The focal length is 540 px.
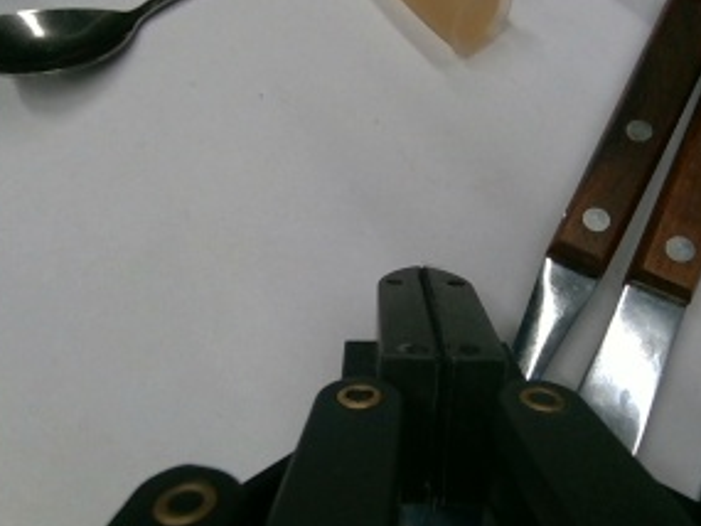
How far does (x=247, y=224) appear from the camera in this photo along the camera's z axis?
139 mm

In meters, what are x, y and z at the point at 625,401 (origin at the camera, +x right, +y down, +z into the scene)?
(0.055, 0.028, 0.105)

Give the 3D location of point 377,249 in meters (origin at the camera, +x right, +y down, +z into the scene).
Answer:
(0.007, -0.003, 0.131)

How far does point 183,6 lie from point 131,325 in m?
0.110

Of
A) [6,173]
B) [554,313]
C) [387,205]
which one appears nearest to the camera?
[554,313]

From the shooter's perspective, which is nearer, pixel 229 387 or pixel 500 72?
pixel 229 387

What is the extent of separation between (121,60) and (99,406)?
10.9 centimetres

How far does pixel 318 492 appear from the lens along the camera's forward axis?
5.2 centimetres

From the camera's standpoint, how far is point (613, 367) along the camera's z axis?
0.108 meters

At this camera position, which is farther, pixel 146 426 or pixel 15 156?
pixel 15 156

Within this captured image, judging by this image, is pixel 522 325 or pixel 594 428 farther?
pixel 522 325

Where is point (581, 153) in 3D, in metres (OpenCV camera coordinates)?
(0.059, -0.028, 0.134)

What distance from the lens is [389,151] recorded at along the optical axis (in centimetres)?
14.2

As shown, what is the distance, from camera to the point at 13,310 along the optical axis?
0.452 feet

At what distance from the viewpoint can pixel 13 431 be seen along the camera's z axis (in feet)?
0.408

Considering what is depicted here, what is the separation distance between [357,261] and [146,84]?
0.090 metres

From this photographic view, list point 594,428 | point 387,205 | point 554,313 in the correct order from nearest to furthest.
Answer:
point 594,428
point 554,313
point 387,205

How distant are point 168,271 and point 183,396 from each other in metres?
0.033

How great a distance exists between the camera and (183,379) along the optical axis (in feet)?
0.406

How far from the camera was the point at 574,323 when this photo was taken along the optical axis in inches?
4.58

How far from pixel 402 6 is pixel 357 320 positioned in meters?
0.101

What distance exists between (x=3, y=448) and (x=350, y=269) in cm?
8.9

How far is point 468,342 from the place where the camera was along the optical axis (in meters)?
0.075
